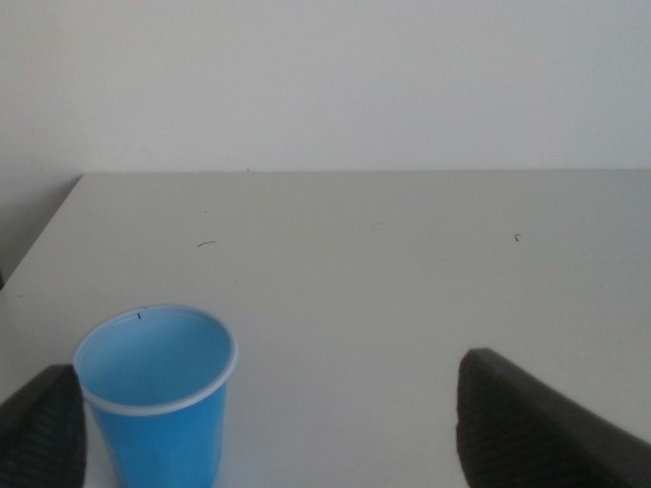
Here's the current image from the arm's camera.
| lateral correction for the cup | Left. |
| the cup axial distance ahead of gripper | 163 mm. |
